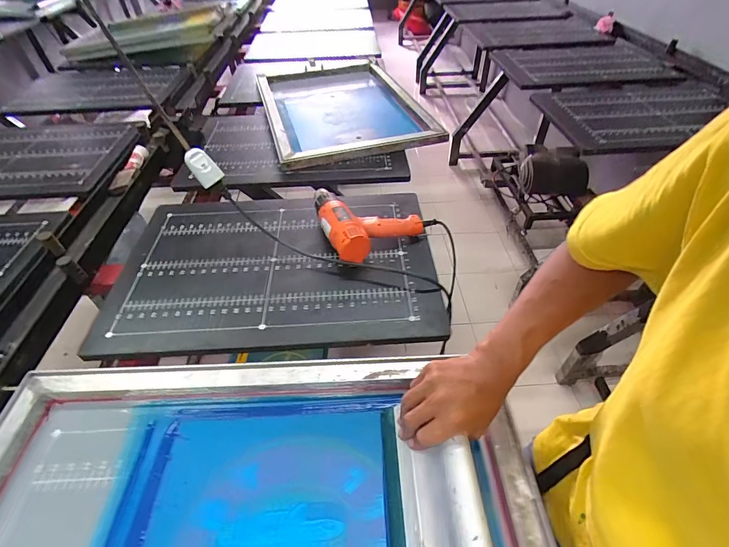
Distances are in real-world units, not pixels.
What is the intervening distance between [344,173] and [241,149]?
341 mm

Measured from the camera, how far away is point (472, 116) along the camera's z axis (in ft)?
8.31

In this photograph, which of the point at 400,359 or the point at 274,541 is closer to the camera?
the point at 274,541

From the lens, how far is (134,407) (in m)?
0.52

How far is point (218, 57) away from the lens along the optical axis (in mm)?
1922

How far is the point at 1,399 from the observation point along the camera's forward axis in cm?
52.8

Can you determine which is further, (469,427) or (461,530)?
(469,427)

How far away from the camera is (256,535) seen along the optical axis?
41.5 cm

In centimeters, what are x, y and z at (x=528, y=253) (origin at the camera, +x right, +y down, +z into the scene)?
(87.6, -10.5, 196.7)

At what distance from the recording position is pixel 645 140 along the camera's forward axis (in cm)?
102.4

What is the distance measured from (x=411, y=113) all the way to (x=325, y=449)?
1.06 metres

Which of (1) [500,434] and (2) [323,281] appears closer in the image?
(1) [500,434]

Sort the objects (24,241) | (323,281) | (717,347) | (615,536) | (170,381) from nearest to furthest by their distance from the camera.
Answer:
(717,347), (615,536), (170,381), (323,281), (24,241)

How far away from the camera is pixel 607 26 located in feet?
5.97

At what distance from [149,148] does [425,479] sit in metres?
1.15

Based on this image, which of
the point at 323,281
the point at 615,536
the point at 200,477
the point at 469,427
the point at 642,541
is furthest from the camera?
the point at 323,281

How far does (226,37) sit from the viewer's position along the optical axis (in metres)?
1.80

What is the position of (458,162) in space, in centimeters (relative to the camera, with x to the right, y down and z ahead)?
(69.3, -81.2, 270.5)

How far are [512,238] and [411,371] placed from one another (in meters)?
1.78

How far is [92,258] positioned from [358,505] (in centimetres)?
85.2

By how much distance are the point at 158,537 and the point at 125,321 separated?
0.35 meters

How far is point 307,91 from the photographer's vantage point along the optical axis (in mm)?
1328

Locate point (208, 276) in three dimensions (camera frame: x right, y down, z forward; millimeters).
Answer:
(-300, 6, 709)
